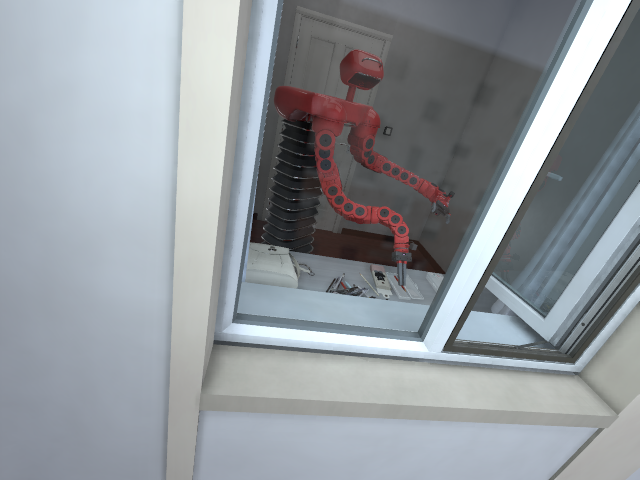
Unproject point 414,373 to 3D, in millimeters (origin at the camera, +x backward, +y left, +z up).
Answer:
(-844, -255, -360)

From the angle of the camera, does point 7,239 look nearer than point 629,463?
Yes

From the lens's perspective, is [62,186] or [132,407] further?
[132,407]

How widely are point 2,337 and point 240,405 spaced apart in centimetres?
45.0

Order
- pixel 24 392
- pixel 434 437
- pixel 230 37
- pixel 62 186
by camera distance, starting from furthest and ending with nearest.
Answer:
pixel 434 437
pixel 24 392
pixel 62 186
pixel 230 37

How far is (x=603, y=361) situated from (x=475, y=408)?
48.7 centimetres

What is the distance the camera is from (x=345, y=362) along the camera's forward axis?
0.822 meters

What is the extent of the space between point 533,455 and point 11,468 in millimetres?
1384

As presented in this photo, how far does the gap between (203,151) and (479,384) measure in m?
0.905

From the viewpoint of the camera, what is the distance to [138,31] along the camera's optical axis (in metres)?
0.377

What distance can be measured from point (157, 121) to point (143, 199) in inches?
4.67

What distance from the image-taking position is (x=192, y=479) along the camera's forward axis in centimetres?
81.0

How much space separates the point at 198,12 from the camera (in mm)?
367

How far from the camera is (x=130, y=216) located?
0.479 metres

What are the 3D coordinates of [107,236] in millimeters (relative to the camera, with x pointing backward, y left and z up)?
(-490, 333, 5)

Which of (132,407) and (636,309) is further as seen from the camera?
(636,309)

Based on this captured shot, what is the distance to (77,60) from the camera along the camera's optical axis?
383 millimetres

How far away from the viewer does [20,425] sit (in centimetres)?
65.7

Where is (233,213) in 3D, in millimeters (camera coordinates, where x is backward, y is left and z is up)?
(-627, 174, 53)

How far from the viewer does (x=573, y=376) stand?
0.990 meters

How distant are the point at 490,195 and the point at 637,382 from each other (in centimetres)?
70.4

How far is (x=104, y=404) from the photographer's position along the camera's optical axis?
25.81 inches

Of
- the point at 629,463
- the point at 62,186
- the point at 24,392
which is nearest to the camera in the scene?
the point at 62,186
